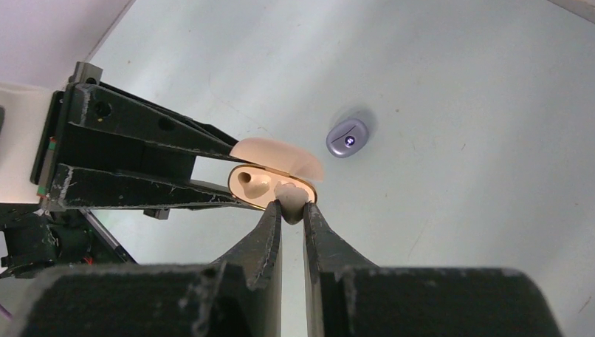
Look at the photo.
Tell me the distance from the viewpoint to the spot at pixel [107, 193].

About 0.165 meters.

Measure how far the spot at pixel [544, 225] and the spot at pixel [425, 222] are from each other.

About 0.147 meters.

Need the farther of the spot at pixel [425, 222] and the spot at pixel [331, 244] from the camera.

The spot at pixel [425, 222].

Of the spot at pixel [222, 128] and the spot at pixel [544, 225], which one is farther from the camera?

The spot at pixel [222, 128].

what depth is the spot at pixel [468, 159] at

About 0.442 meters.

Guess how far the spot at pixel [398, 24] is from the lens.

About 0.491 meters.

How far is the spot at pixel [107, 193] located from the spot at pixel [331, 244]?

About 0.132 meters.

